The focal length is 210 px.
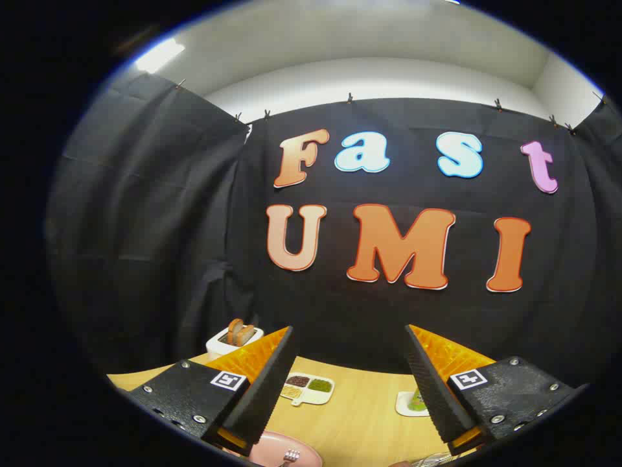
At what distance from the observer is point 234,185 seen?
1.108m

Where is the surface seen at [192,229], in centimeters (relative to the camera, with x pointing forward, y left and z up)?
(91.6, 58.1, 2.9)

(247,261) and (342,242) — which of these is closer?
(342,242)

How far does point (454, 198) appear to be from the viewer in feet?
2.001

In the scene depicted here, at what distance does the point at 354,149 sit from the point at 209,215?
778 millimetres

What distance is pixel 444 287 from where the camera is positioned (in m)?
0.591

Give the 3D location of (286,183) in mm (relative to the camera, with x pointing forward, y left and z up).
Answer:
(977, 121, 266)

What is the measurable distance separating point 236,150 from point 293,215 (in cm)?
64.2

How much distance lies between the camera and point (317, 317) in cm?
81.2

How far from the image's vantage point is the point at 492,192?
21.14 inches

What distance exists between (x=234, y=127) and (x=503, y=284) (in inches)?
63.95

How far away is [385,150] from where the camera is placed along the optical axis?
76.0 centimetres

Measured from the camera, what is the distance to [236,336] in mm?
491

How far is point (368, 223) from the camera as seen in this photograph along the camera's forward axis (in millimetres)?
753

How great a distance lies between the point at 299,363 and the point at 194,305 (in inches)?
22.92

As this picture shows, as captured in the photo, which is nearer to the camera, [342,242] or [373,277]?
[373,277]

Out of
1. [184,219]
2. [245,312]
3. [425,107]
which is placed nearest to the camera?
[425,107]
